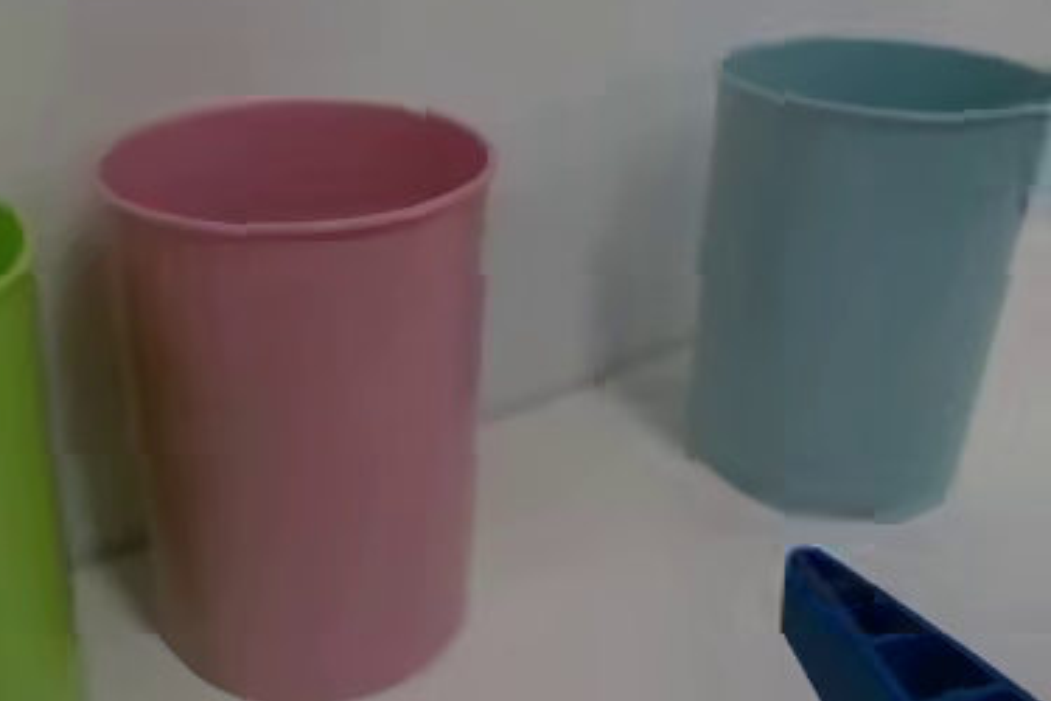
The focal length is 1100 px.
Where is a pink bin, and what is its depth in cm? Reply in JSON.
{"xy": [304, 335], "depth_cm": 39.7}
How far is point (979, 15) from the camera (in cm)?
79.3
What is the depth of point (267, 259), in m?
0.38
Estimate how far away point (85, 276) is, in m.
0.51
